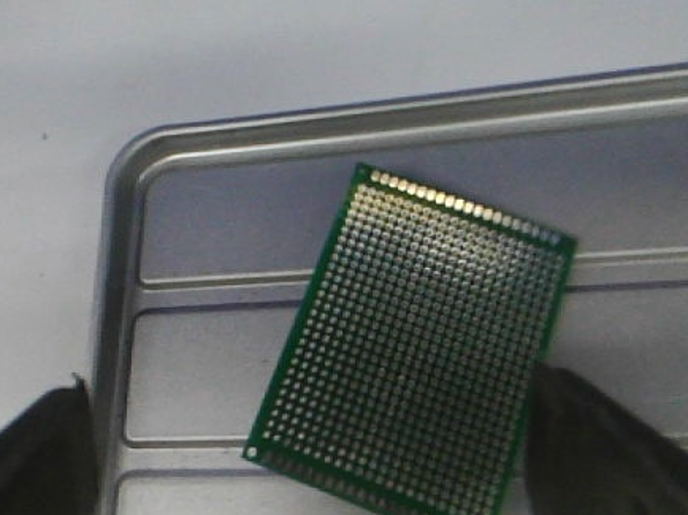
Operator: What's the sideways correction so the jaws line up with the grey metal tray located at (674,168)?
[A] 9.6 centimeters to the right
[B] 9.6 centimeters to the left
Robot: A
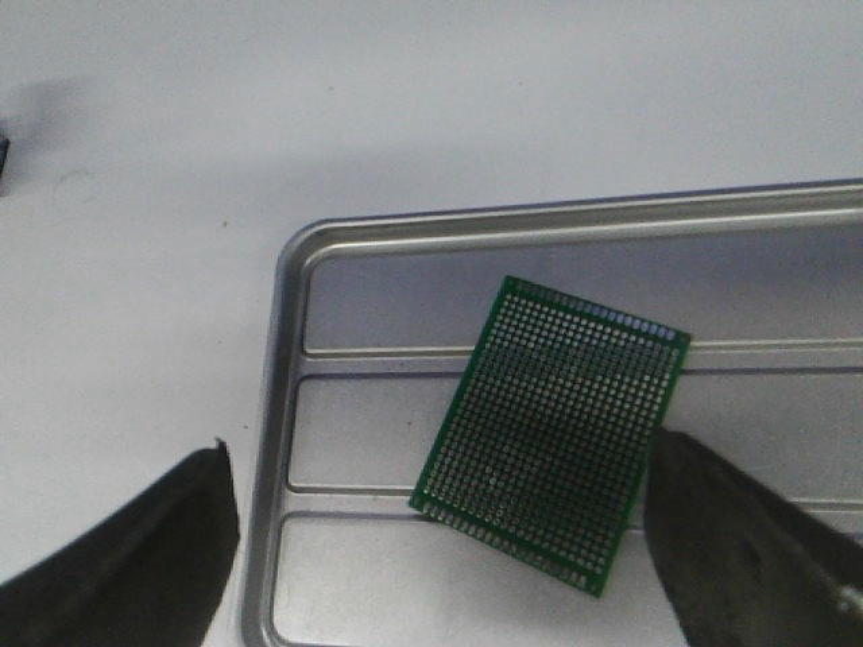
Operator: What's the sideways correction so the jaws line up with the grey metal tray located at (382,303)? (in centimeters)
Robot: 2.0 centimeters to the left
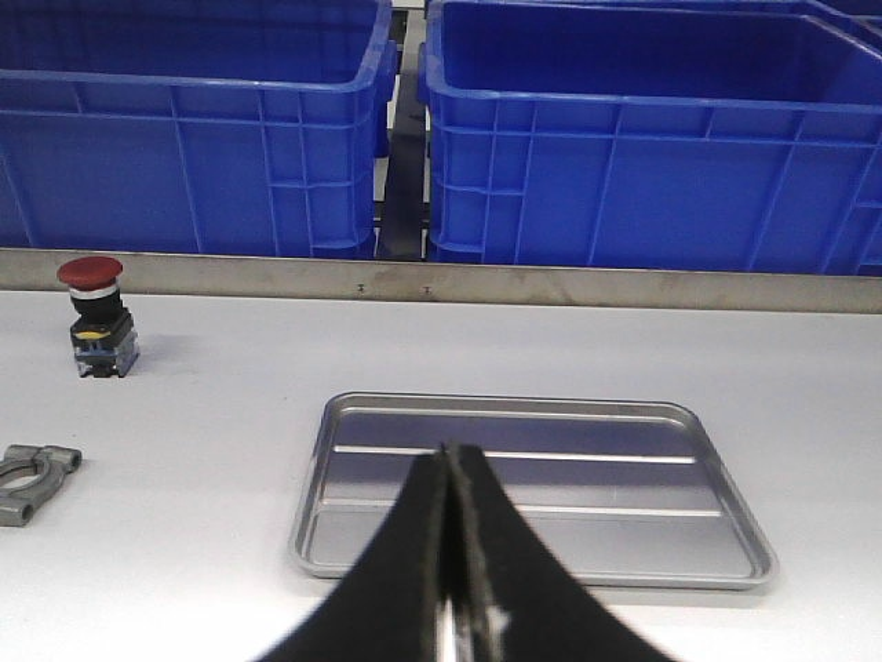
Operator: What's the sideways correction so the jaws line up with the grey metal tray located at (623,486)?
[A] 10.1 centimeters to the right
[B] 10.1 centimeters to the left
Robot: A
